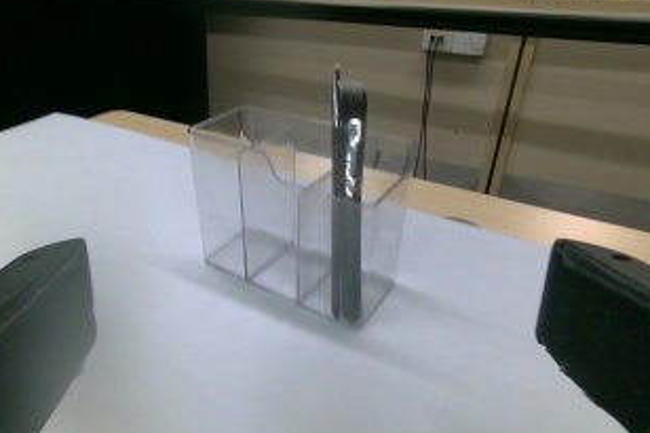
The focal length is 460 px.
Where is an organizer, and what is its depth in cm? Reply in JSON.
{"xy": [269, 208], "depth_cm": 26.7}
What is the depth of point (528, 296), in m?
0.295
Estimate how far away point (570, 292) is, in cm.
8.1
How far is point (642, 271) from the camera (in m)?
0.074
